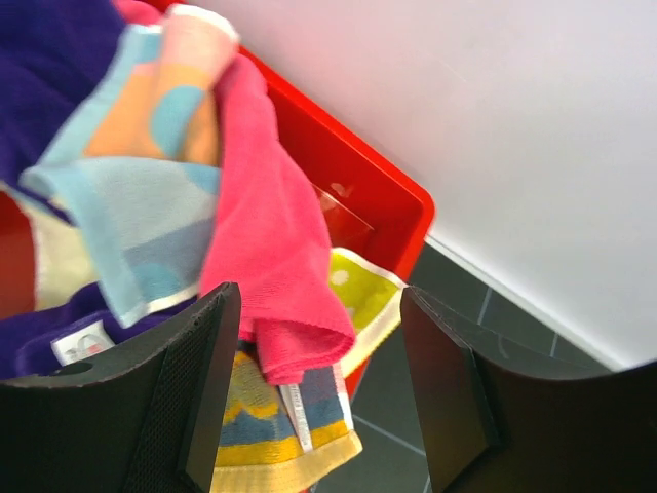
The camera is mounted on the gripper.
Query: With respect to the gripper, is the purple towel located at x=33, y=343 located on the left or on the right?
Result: left
